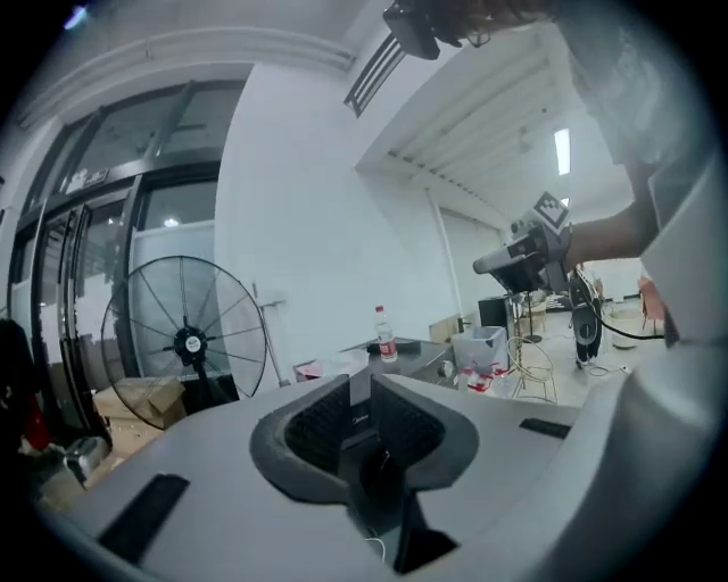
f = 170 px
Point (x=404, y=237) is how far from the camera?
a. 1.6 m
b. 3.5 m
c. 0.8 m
a
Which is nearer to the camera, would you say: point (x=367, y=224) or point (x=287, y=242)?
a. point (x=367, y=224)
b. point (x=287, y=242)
b
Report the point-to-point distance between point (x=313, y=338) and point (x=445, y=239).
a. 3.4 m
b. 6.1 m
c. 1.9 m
c
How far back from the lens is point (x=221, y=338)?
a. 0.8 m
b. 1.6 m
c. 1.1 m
a
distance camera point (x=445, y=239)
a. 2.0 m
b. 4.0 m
a
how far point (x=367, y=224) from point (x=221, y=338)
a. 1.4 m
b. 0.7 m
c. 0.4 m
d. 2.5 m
a
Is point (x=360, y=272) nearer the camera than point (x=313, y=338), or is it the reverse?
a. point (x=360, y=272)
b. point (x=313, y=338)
b
